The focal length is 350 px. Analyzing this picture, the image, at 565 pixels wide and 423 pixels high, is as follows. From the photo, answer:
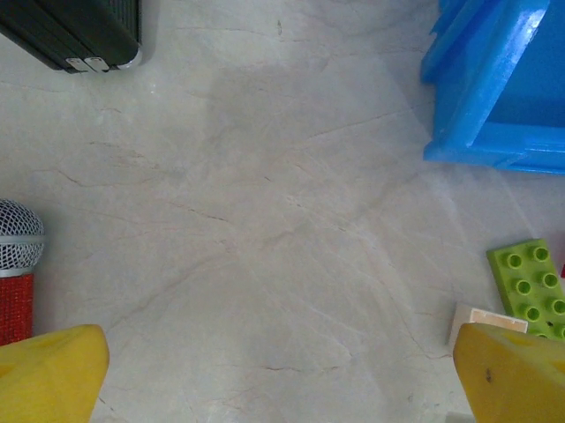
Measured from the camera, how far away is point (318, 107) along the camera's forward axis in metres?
0.234

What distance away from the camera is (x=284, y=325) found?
8.77 inches

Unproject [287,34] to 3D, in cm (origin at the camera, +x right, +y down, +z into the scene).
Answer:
(0.7, -12.4, 24.0)

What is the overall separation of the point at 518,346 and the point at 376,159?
16.8cm

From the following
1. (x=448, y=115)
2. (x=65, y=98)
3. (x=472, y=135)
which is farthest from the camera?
(x=65, y=98)

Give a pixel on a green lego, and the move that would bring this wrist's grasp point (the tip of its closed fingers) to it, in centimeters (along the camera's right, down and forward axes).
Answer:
[532,286], offset (15.3, 0.9, 11.3)

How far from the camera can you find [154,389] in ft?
0.734

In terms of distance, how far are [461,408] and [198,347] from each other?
0.169 metres

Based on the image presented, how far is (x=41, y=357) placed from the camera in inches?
2.80

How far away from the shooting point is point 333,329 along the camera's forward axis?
0.221 m

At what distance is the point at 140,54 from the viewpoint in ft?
0.746

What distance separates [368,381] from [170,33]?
0.272 meters

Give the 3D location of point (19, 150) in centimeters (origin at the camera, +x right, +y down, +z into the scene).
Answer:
(-18.3, -4.5, 24.4)

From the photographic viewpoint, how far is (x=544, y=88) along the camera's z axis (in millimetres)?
223

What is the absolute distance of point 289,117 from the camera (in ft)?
0.771

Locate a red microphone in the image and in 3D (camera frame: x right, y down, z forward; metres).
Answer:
(18, 264), at (-0.156, 0.031, 0.207)

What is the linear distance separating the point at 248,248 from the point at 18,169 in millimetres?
173

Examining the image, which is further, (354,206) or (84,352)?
(354,206)

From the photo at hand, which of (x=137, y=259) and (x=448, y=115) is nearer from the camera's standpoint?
(x=448, y=115)
